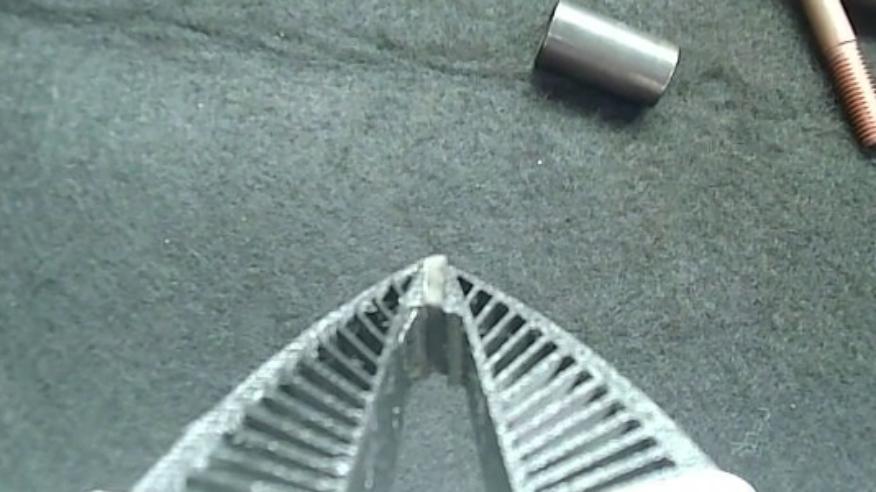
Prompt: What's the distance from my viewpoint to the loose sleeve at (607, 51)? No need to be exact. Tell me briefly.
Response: Close to 18 cm.

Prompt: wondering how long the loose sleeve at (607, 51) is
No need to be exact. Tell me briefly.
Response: Looks like 3 cm.

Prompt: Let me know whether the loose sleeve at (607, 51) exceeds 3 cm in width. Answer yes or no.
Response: No.

